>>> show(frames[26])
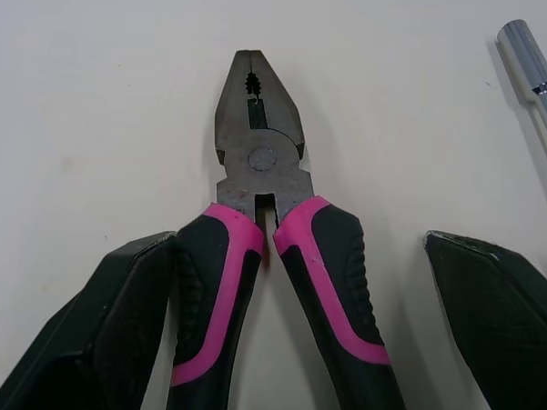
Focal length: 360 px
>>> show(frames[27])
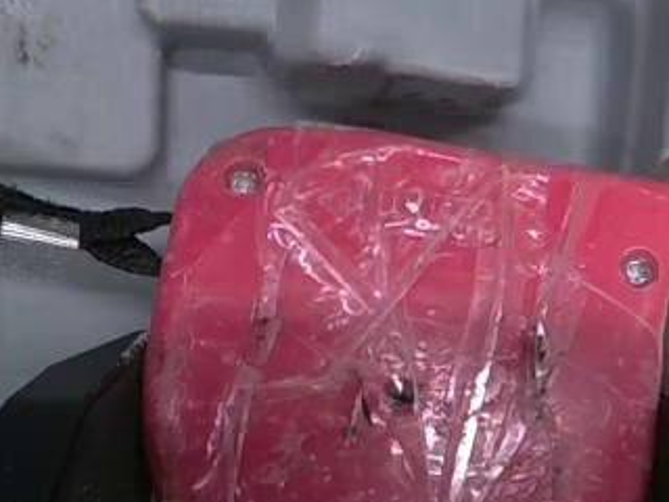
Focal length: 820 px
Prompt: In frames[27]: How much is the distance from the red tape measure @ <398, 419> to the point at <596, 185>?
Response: around 3.5 cm

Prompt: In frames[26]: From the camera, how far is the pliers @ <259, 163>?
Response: around 9.9 cm

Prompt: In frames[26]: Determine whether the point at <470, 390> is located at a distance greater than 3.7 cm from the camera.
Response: yes

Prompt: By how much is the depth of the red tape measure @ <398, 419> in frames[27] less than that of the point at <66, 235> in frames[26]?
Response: 2.3 cm

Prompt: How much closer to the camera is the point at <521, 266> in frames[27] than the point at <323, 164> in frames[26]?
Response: 2.6 cm

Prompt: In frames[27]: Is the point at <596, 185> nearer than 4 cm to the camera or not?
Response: no

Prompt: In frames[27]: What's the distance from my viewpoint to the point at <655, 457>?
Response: around 9.1 cm

